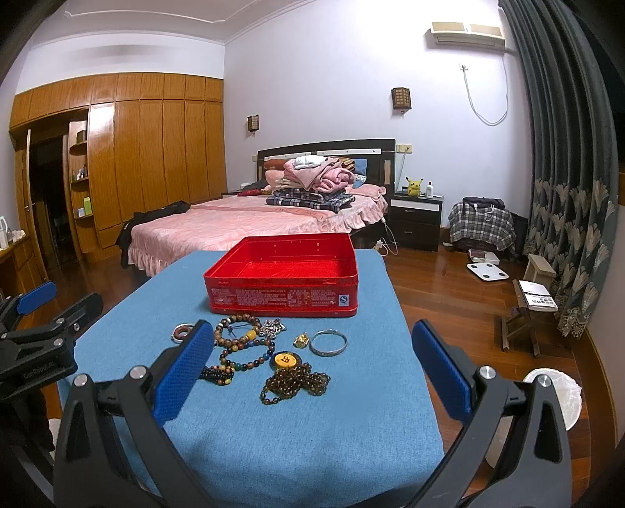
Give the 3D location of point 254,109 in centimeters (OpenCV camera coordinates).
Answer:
(-87.9, -218.7, 300.0)

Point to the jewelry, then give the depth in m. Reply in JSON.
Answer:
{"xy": [270, 352], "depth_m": 0.286}

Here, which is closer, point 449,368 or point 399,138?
point 449,368

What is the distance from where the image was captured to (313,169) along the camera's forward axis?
5.016 feet

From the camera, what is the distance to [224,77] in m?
3.095

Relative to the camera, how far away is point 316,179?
1519 millimetres

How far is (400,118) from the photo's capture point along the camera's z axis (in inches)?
81.83

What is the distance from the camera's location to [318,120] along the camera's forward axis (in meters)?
2.570

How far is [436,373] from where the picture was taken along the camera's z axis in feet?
0.258

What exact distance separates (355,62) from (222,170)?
8.832ft

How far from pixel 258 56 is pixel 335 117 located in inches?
71.69

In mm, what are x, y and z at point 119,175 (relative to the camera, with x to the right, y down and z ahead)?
(-2549, -1065, 2247)

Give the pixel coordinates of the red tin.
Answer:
[281, 274]

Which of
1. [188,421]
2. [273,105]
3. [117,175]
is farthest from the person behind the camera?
[273,105]

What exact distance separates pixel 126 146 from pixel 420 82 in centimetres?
362.6

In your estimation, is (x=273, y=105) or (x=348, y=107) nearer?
(x=348, y=107)

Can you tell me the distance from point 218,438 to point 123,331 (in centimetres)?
29.0

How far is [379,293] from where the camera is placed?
1.398 ft

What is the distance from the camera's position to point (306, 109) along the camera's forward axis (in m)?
2.599
